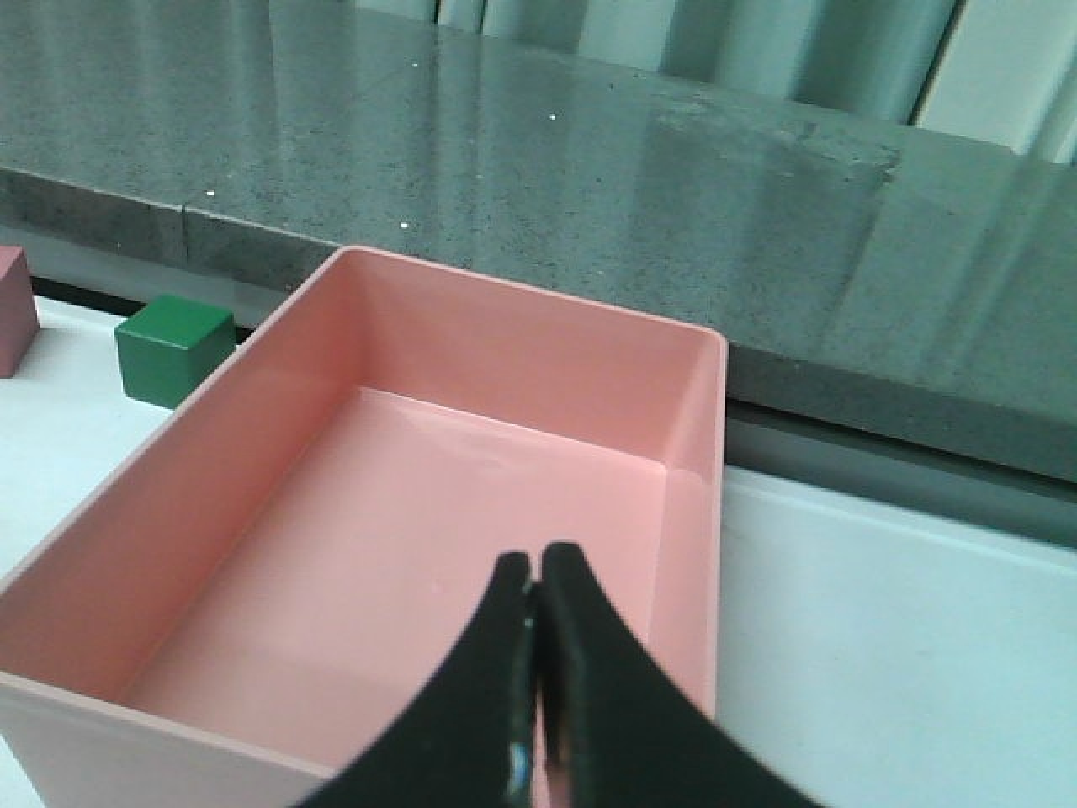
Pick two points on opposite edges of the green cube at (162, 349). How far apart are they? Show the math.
Physical size ≈ 7.2 cm
Endpoints: (123, 388), (209, 305)
Size in pixels = sqrt((209 - 123)^2 + (388 - 305)^2) = 120 px
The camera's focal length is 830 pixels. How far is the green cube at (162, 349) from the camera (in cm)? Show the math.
Depth = focal length * physical size / size in pixels = 830 * 7.2 / 120 = 49.8 cm
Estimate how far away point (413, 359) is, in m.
0.538
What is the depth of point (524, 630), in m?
0.089
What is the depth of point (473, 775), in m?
0.064
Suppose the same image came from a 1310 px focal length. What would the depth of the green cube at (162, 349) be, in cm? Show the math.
Depth = focal length * physical size / size in pixels = 1310 * 7.2 / 120 = 78.6 cm
